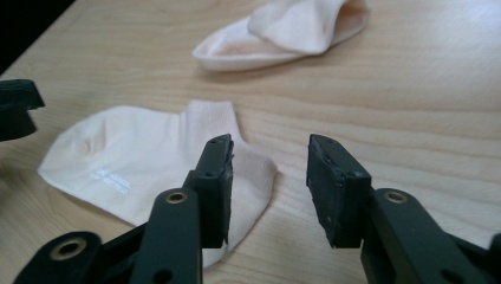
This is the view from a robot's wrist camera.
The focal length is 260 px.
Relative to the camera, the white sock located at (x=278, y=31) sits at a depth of 6.8in.
